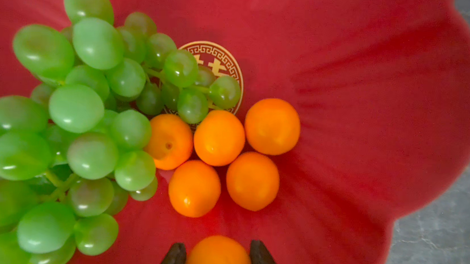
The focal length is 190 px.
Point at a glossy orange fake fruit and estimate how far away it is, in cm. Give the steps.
Position in the image: (195, 182)
Edges: (180, 213), (207, 165)
Apparent size = √((207 - 180)² + (213 - 165)²) = 55 px
True size ≈ 3.2 cm
Depth = focal length · true size / apparent size = 190 · 3.2 / 55 = 11.1 cm
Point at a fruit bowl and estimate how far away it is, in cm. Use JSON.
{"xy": [352, 45], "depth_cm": 10.3}
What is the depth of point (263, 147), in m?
0.11
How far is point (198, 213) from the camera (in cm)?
11.6
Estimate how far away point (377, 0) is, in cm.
9.1
